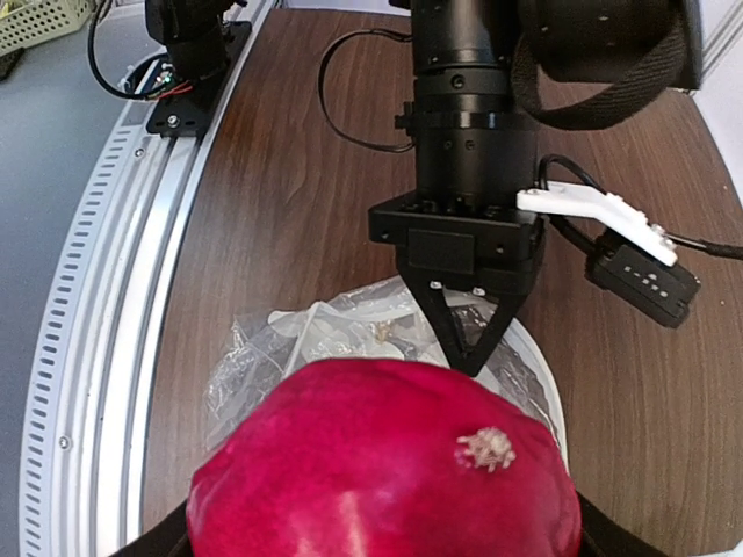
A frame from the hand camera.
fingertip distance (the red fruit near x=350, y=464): 0.047 m
